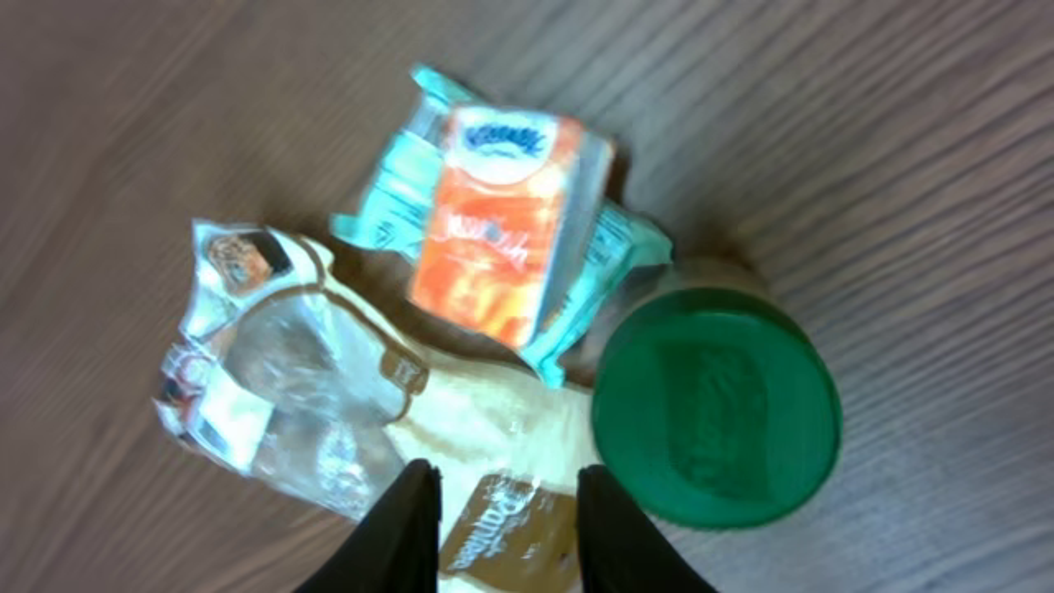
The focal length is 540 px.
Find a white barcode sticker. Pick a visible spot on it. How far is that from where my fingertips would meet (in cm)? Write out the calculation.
Where the fingertips would meet: at (521, 490), depth ≈ 9.5 cm
White barcode sticker: at (228, 427), depth ≈ 22.1 cm
Ahead = object depth − fingertip depth = 22.1 − 9.5 = 12.6 cm
Right of the fingertips ≈ -12.2 cm
Down from the fingertips ≈ 2.1 cm
Distance = √(ahead² + right² + down²) = √(12.6² + (-12.2)² + 2.1²) = 17.7 cm
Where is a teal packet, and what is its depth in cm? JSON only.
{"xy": [631, 246], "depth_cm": 19.0}
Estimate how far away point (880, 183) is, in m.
0.192
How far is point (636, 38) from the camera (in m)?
0.201
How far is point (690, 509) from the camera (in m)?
0.151
